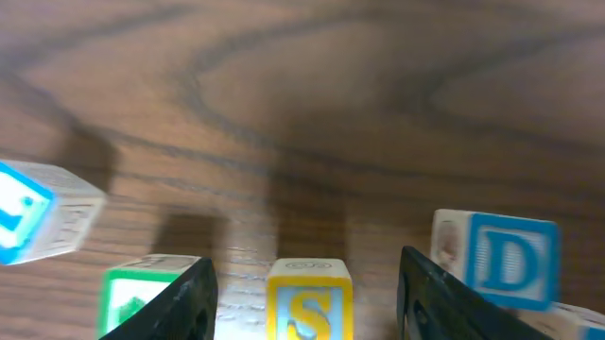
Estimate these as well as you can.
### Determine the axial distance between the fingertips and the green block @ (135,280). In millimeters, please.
9 millimeters.

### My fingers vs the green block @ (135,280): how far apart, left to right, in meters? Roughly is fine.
0.06 meters left.

